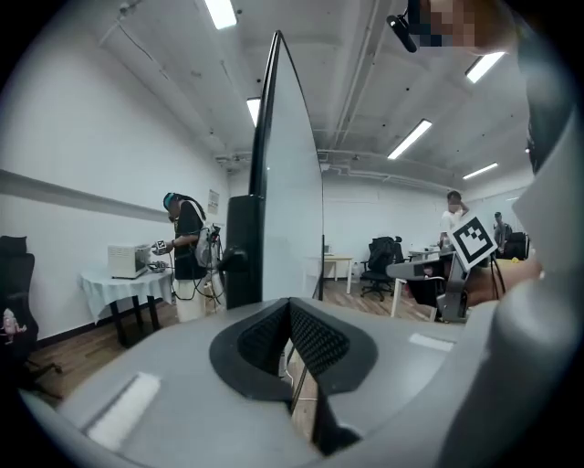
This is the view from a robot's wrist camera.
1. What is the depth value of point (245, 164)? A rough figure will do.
I'd estimate 11 feet.
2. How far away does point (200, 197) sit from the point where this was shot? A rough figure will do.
9 feet or so.
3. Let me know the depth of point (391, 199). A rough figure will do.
Approximately 12 feet.
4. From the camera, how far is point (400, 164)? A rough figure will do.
It's roughly 11 feet from the lens.
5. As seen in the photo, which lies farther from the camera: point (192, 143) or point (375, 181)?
Farther: point (375, 181)
